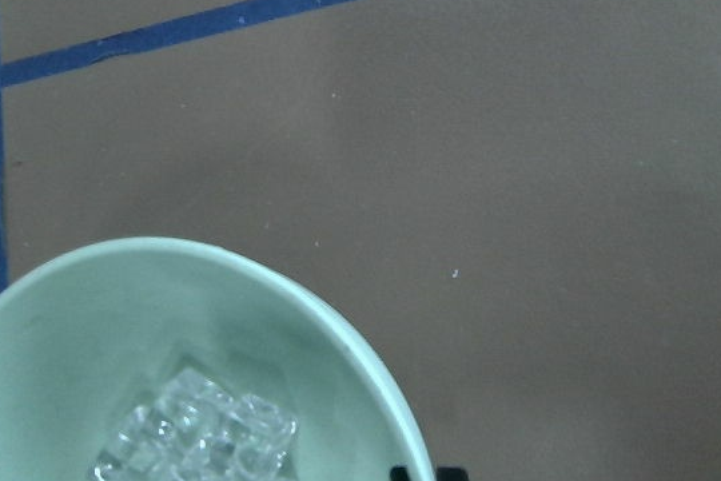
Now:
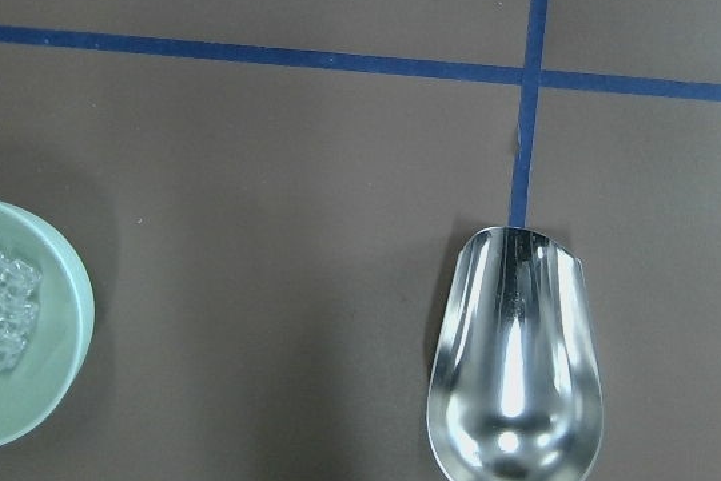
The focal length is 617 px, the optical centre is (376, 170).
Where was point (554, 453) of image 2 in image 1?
out of view
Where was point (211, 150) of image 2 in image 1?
[553, 116]
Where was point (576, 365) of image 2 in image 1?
out of view
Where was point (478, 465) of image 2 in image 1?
out of view
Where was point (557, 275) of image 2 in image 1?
out of view
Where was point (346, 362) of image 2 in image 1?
out of view
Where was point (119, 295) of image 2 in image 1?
[441, 435]
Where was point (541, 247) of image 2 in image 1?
out of view
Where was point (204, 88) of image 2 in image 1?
[513, 13]
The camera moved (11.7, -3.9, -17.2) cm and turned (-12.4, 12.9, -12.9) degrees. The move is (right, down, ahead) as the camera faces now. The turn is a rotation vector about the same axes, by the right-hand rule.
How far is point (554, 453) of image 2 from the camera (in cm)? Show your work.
Match in image 1: out of view, so can't triangulate
Estimated depth: about 34.3 cm
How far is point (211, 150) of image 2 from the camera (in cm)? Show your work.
Match in image 1: (553, 116)
Lens distortion: small
Without the rotation = (553, 116) rotated by (12.4, -12.9, 12.9) degrees = (436, 8)
Shift in x = 436 - 211 = 225 px
Pixels from centre = 436 - 376 = 60 px
Depth = (focal length * move right - pixels from centre * move ahead) / shift = (617 * 11.7 - 60 * (-17.2)) / 225 = (7218.9 - (-1032)) / 225 = 8250.9 / 225 = 36.7 cm
